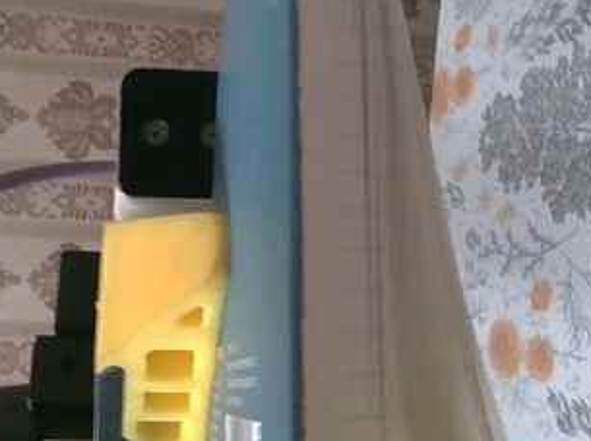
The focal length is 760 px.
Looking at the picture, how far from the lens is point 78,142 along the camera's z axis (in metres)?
0.64

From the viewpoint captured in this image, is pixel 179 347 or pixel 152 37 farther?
pixel 152 37

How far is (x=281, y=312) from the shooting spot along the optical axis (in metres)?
0.09

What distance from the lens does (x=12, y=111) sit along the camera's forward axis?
62.3 cm

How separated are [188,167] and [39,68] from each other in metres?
0.45

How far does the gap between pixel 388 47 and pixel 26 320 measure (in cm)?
60.8

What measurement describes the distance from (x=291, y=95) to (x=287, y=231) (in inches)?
0.69

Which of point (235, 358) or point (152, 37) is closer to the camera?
point (235, 358)

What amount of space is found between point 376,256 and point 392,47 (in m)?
0.03

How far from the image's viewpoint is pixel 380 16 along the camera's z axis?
4.04 inches

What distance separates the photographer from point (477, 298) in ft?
1.85

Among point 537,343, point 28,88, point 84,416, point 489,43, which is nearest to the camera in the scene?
point 84,416

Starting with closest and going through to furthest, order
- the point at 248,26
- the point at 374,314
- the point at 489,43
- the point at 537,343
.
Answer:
the point at 374,314, the point at 248,26, the point at 537,343, the point at 489,43

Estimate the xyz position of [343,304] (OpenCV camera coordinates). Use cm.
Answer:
(0.6, 1.0, 9.0)

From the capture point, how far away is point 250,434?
0.11 m

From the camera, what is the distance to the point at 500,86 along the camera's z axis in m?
0.55

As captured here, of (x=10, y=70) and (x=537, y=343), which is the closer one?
(x=537, y=343)

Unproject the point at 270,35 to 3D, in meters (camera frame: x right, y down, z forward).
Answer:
(-0.004, -0.028, 0.113)

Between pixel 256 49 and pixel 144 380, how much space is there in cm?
7.3

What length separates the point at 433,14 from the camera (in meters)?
0.72

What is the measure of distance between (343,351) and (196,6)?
23.97 inches

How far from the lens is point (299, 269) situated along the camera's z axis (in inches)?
3.58

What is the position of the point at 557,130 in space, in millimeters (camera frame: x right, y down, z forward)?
(161, -56, 481)
